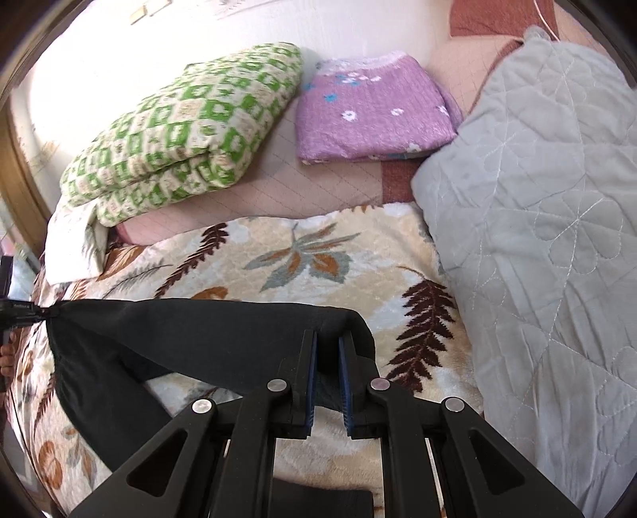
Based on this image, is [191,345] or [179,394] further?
[179,394]

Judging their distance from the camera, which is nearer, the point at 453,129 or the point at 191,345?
the point at 191,345

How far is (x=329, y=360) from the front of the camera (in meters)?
0.125

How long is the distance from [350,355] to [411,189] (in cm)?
37.6

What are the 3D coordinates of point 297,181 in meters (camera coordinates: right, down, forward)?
(-0.047, -0.157, 0.395)

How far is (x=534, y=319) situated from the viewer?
123 millimetres

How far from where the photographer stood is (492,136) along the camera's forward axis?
197 mm

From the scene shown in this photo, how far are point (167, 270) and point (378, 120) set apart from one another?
451mm

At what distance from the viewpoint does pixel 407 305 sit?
273 millimetres

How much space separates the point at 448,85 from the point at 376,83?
5.00 inches

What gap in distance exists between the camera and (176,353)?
161 mm

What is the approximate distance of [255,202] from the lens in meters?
0.423

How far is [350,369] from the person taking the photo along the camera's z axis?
0.085 m

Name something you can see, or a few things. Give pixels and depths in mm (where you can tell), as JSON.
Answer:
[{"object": "grey quilted cover", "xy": [550, 223]}, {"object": "folded purple blanket", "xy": [370, 112], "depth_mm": 314}, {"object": "green-checked quilt", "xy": [187, 132], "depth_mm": 239}]

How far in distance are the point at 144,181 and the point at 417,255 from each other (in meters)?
0.479

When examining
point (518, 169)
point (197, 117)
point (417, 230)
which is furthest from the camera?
point (417, 230)

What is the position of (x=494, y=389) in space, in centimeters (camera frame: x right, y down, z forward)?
(13.3, 9.1, 14.4)

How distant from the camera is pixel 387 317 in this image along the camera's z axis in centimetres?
26.8
